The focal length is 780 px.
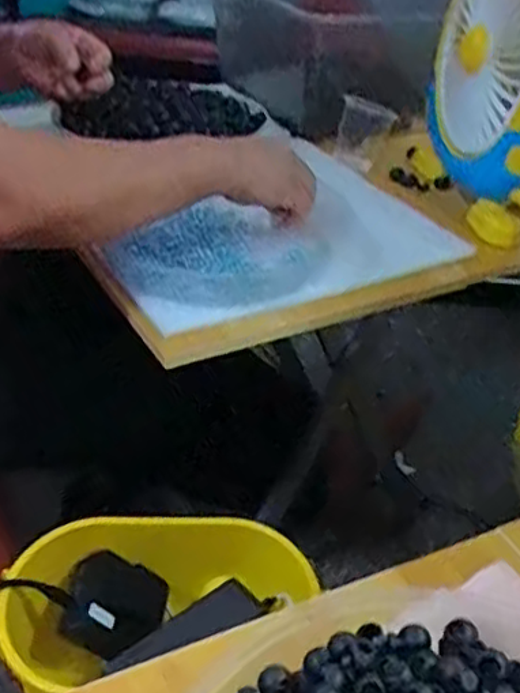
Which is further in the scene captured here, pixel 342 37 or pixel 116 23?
pixel 116 23

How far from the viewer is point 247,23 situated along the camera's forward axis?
102.4 centimetres

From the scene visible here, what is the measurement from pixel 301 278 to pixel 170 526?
0.236 m

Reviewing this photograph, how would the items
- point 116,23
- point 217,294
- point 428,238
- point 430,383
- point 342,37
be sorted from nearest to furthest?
point 217,294
point 428,238
point 342,37
point 430,383
point 116,23

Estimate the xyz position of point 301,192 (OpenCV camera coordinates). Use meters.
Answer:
(0.038, -0.135, 0.718)

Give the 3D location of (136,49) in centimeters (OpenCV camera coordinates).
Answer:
(-23.3, -56.3, 160.1)

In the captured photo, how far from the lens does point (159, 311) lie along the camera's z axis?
2.062 feet

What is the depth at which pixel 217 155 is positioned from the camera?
0.676 m

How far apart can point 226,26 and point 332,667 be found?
2.845 feet

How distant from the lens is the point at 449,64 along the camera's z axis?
0.822 meters

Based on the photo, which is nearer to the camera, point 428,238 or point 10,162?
point 10,162

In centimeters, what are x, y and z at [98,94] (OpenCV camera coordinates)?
(-15.7, -24.5, 81.8)

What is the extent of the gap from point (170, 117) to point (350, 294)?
0.996ft

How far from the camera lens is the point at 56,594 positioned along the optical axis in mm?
604

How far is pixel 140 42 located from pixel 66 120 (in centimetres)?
88.2

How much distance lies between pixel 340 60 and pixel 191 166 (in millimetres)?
404

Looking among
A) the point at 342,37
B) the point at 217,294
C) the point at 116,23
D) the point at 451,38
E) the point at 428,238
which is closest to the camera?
the point at 217,294

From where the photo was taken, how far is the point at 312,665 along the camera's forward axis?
13.44 inches

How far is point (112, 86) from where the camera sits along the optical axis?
2.707 ft

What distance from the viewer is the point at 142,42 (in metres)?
1.625

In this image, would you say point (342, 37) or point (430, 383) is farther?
point (430, 383)

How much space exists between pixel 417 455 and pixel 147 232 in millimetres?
740

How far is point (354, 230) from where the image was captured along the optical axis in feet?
2.330
